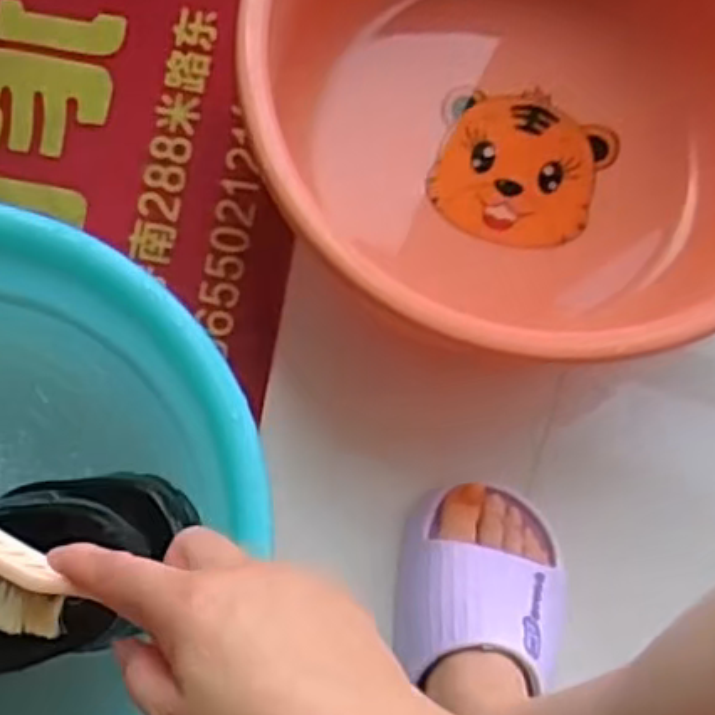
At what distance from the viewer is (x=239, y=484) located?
527 millimetres

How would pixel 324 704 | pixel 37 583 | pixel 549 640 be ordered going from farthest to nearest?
pixel 549 640, pixel 37 583, pixel 324 704

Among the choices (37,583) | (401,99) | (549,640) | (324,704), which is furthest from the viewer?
(401,99)

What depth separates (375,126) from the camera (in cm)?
74.0

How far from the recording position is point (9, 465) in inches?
22.13

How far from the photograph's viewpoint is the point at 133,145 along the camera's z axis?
0.730 metres

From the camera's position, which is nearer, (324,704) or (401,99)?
(324,704)

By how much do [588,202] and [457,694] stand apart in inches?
14.39

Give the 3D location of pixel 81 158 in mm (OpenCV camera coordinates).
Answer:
(-201, -141, 724)

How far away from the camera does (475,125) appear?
2.508ft

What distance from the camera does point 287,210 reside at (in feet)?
1.988

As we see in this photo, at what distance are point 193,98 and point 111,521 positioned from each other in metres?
0.387

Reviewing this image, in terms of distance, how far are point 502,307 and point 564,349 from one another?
7.06 inches

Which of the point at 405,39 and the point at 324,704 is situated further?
the point at 405,39

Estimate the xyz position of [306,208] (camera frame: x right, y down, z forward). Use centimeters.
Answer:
(-3.3, -8.2, 60.2)

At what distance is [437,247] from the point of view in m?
0.743

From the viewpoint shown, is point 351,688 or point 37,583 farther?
point 37,583

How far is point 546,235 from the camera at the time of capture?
756 mm

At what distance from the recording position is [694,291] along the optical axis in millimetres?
730

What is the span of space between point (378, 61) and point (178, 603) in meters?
0.519

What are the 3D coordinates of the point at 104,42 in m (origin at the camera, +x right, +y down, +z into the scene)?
(-0.187, -0.223, 0.747)

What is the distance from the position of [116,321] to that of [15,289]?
65mm

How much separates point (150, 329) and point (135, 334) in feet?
0.044
